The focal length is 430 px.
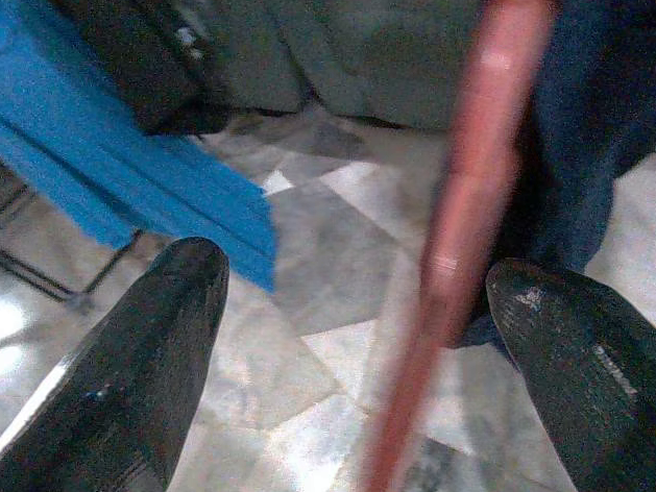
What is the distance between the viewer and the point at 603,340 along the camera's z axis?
63 millimetres

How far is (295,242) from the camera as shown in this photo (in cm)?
98.8

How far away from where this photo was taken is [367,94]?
97.9 centimetres

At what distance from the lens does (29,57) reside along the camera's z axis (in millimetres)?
581

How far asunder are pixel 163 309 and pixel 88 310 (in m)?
1.189

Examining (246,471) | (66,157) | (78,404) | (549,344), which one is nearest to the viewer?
(78,404)

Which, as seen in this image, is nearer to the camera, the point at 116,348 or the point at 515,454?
the point at 116,348

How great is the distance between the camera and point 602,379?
0.063 metres

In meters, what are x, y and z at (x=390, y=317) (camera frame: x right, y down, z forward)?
(0.121, 0.138, 0.817)

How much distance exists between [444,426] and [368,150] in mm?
659

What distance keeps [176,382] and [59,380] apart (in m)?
0.017

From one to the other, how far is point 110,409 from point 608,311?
0.247 feet

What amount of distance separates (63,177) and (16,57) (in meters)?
0.173

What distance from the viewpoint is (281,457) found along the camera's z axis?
2.449ft

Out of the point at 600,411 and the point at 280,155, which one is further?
the point at 280,155

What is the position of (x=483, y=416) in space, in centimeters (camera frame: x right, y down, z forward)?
(24.9, 27.2, 67.2)

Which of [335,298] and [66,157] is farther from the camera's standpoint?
[335,298]

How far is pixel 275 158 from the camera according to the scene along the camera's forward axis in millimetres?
1176

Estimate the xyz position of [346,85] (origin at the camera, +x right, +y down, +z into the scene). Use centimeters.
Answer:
(4.6, -38.5, 101.2)

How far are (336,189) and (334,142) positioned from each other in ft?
0.553

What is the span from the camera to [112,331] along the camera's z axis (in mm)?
64

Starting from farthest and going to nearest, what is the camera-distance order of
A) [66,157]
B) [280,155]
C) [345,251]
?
[280,155]
[345,251]
[66,157]

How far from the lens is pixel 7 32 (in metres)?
0.569
